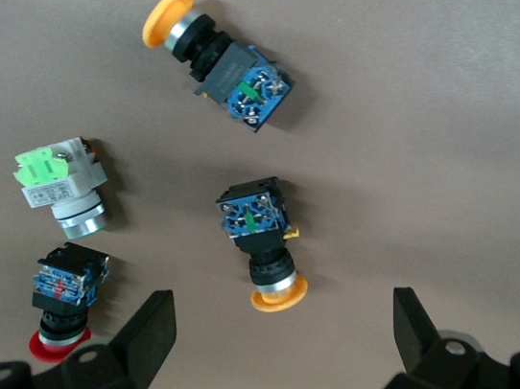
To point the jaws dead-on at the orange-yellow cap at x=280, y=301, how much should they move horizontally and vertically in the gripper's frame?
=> 0.7 cm to the left, 3.9 cm down
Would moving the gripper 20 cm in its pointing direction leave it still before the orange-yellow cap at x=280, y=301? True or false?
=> false
